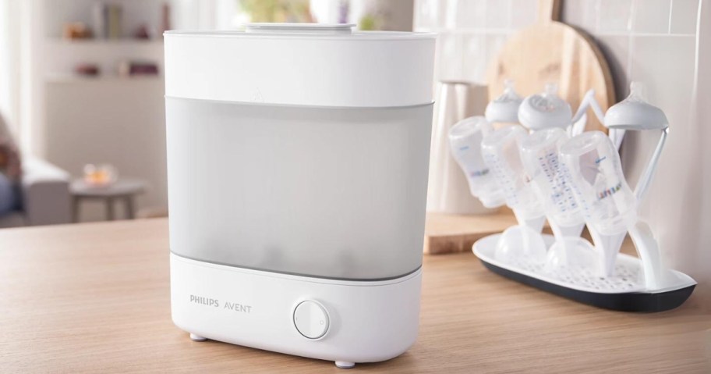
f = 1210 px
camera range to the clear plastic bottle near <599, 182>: 1.44 m
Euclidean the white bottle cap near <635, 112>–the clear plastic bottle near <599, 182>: 0.09 m
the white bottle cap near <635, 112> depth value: 1.43 m
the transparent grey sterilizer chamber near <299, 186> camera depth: 1.28 m
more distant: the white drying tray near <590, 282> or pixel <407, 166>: the white drying tray near <590, 282>
